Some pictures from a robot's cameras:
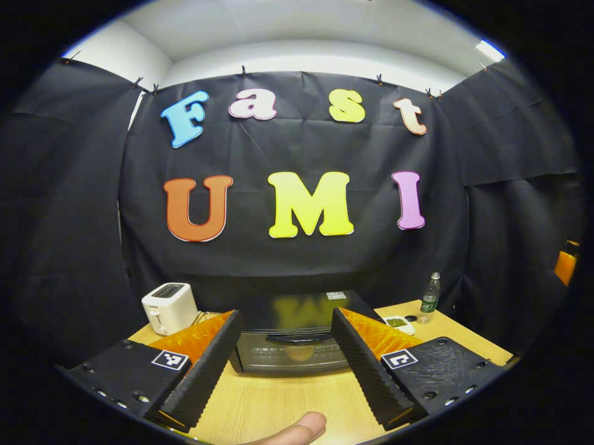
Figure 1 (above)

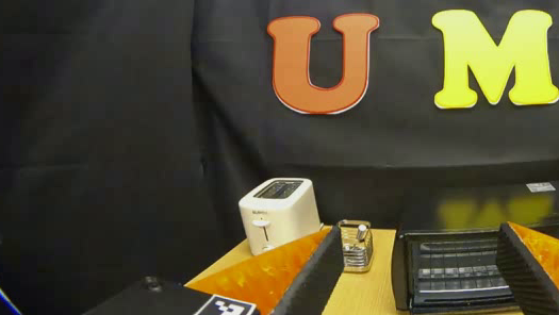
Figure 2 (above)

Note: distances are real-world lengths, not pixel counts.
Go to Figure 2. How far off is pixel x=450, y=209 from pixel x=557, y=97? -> Around 48.6 centimetres
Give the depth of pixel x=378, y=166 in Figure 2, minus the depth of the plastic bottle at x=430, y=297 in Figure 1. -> 31.8 centimetres
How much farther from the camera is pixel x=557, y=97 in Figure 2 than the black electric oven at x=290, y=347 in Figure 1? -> 26.7 centimetres
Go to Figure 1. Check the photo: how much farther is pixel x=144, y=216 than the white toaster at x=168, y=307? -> Around 23.0 centimetres
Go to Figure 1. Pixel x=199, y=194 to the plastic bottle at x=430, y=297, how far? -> Around 92.1 centimetres
